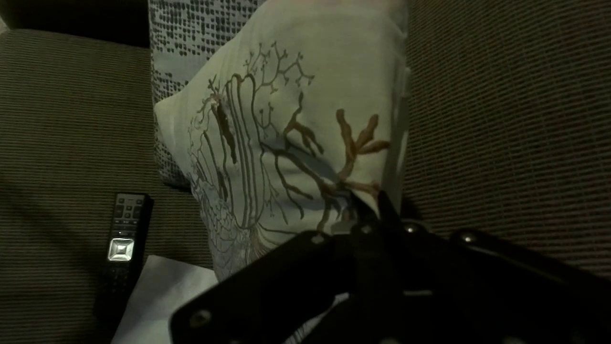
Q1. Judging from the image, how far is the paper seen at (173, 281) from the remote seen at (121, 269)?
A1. 7.6 cm.

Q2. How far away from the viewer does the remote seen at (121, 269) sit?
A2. 53.2 cm.

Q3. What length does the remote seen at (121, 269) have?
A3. 19.7 cm.

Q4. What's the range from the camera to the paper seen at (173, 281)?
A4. 55.1 cm.

